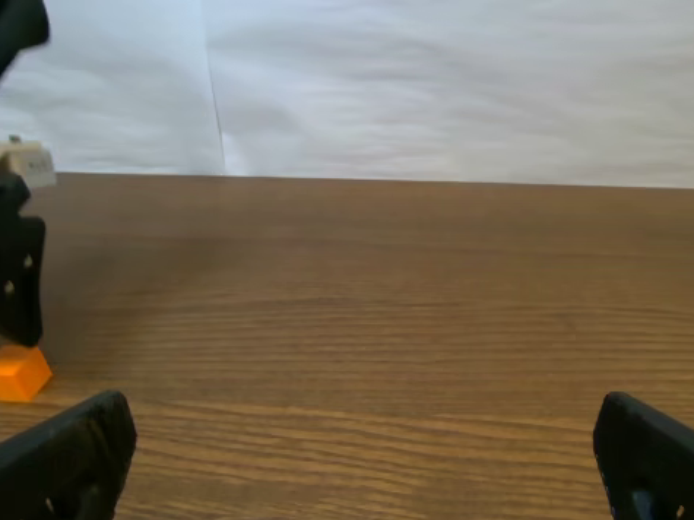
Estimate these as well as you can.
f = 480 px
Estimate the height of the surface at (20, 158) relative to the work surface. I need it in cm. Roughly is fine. 14
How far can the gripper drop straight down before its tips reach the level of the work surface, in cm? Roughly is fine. 17
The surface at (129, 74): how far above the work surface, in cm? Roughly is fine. 13
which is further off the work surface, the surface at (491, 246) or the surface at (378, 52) surface at (378, 52)
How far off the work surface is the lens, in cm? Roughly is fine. 25
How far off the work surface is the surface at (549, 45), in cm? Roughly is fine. 16
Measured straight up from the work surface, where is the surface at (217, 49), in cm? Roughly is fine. 16
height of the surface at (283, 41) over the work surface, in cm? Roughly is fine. 17
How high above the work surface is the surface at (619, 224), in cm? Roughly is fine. 0
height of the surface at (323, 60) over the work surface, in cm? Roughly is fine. 15
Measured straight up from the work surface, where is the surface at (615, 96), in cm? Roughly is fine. 11
